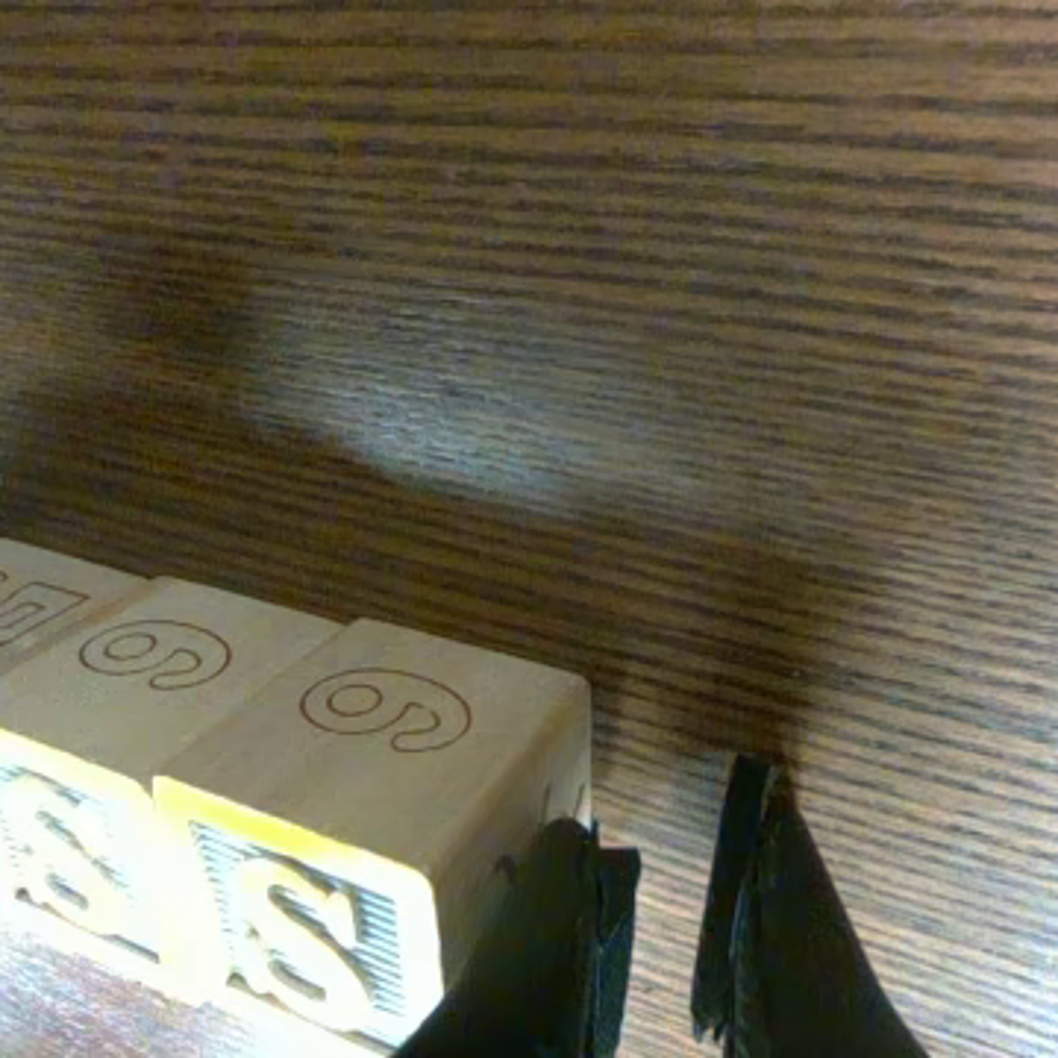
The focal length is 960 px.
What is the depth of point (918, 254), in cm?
7.3
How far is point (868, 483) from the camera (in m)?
0.08
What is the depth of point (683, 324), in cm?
8.3
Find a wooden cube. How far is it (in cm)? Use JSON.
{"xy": [389, 774], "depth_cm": 8.6}
